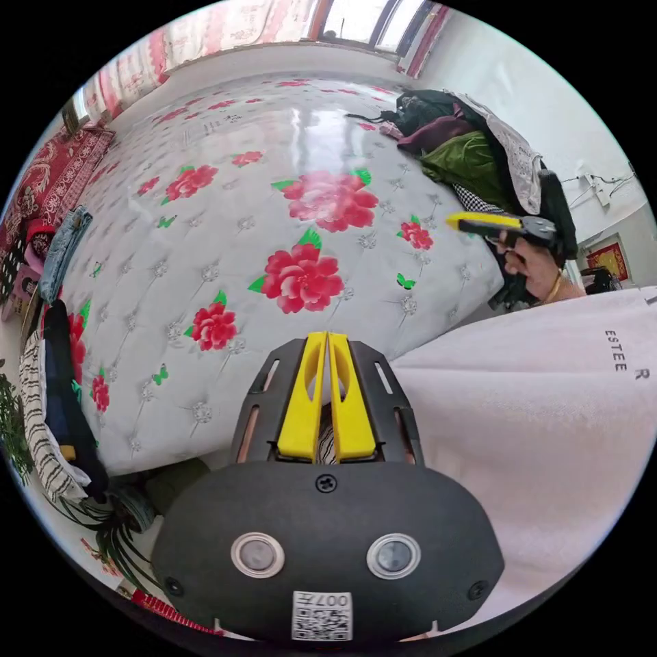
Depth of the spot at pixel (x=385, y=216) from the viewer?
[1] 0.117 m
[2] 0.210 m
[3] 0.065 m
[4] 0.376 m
[4] 0.376 m
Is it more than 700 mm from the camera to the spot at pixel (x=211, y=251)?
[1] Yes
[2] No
[2] No
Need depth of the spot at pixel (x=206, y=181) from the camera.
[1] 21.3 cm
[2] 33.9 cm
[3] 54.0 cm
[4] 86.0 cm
[2] 33.9 cm
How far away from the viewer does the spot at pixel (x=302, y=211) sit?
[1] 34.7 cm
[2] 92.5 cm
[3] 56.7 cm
[1] 34.7 cm
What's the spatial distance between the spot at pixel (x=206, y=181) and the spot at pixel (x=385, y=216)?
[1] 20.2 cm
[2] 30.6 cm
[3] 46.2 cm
[3] 46.2 cm
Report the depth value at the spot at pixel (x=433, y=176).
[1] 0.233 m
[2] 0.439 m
[2] 0.439 m
